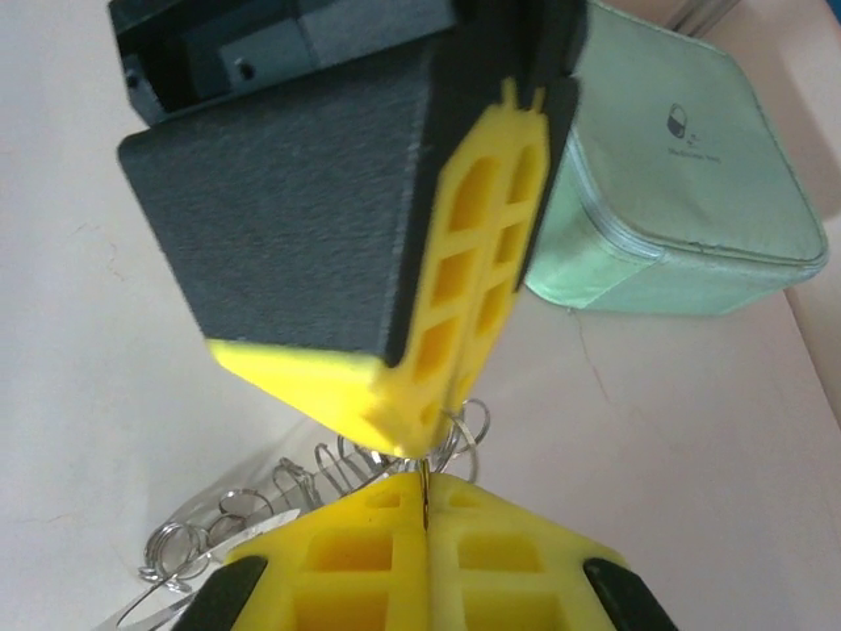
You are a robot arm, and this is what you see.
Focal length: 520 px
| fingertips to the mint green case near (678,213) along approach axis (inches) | 10.5 |
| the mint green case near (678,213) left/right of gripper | right |
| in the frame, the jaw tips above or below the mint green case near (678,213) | below |
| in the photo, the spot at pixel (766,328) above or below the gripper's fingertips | above |
